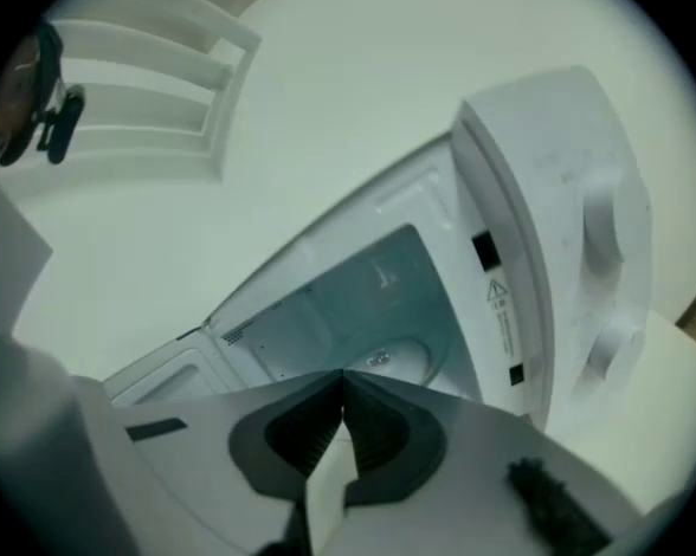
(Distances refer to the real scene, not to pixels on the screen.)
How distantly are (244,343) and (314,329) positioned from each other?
0.626 feet

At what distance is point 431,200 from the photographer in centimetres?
8.8

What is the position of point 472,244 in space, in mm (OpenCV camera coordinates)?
(70, -19, 88)

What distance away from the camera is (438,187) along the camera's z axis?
8.5 centimetres

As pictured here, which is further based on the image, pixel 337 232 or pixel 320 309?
pixel 320 309

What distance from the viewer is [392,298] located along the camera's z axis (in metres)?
0.379

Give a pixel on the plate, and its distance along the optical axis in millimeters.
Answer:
[397,360], 273 millimeters

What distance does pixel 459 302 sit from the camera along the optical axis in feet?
0.328

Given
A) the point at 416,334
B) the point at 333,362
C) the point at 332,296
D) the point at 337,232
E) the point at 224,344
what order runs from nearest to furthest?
the point at 337,232
the point at 224,344
the point at 416,334
the point at 333,362
the point at 332,296

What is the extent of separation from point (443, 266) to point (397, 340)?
262 mm

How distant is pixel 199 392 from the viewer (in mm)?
166

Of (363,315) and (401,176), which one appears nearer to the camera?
(401,176)

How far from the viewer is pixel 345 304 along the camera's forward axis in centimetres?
42.9

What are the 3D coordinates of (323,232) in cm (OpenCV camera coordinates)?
(-1.6, -3.0, 11.5)

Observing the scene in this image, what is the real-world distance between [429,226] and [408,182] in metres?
0.027

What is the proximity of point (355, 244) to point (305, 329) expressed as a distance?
1.077 feet

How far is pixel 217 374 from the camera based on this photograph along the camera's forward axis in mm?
192

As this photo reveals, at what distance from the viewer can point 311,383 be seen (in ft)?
0.267
